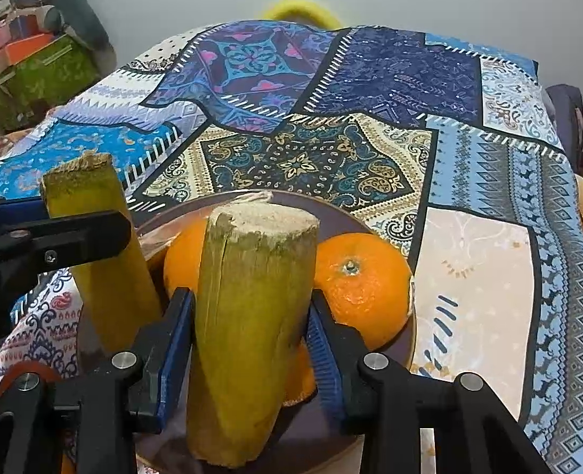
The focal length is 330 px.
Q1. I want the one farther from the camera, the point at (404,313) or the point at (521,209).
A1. point at (521,209)

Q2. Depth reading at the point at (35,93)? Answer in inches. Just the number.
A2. 37.6

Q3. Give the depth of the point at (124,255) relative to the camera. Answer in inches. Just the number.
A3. 5.1

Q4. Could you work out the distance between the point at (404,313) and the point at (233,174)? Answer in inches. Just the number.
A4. 7.8

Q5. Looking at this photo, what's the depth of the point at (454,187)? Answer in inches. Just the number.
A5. 10.4

